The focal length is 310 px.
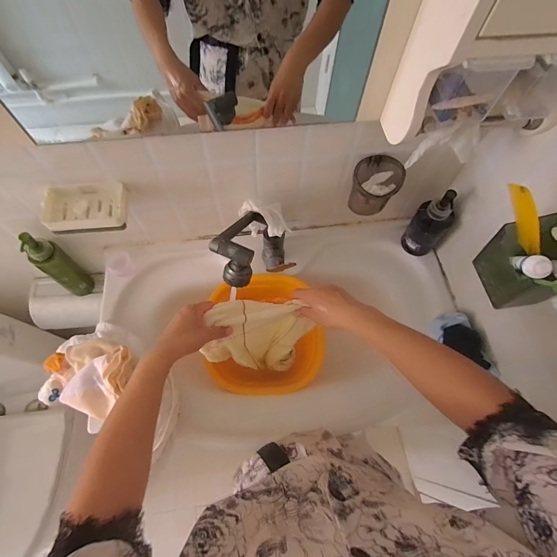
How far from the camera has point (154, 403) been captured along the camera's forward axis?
1.272 feet

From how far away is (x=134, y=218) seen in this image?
67.5cm

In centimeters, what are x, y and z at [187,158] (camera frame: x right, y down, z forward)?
(-16.3, -21.3, 55.2)

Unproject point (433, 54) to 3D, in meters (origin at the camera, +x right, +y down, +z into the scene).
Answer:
(0.184, -0.266, 0.376)

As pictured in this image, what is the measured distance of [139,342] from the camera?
0.662 meters

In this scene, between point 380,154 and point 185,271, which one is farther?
point 185,271

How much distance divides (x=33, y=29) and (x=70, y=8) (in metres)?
0.234

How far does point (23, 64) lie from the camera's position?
1741 millimetres

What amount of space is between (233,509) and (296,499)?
83mm

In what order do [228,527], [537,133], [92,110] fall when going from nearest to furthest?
[228,527], [537,133], [92,110]

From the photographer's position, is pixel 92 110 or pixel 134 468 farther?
pixel 92 110

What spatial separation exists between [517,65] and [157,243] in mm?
721

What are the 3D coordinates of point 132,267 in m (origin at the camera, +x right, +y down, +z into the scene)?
(-0.358, -0.026, 0.751)

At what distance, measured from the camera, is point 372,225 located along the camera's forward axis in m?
0.827

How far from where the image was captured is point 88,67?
6.377ft

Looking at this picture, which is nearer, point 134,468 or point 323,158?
point 134,468

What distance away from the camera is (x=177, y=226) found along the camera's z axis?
73.3 cm

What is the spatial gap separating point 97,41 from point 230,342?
2.280 metres

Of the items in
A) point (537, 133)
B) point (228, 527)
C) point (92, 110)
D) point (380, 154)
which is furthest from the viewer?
point (92, 110)

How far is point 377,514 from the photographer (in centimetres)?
27.5

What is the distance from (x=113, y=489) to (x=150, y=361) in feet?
0.453

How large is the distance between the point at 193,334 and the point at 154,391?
92 millimetres

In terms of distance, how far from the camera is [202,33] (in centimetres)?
84.5
